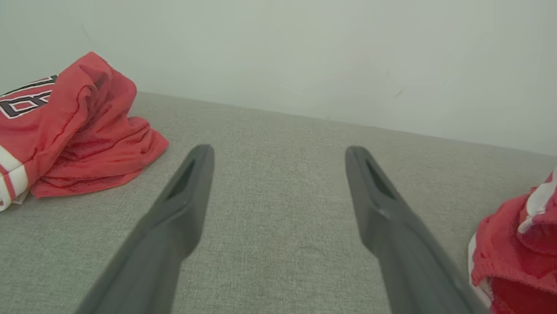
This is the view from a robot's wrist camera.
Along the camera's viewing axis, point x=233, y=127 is 38.8 centimeters out.
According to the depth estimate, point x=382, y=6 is 55.5 centimeters from the camera.
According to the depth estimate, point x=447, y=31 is 57.6 centimeters from the camera.
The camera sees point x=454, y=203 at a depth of 31.9 centimeters.
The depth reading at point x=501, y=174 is 39.4 centimeters.
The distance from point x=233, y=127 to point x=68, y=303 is 24.4 centimeters.
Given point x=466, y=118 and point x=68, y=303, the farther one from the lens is point x=466, y=118.
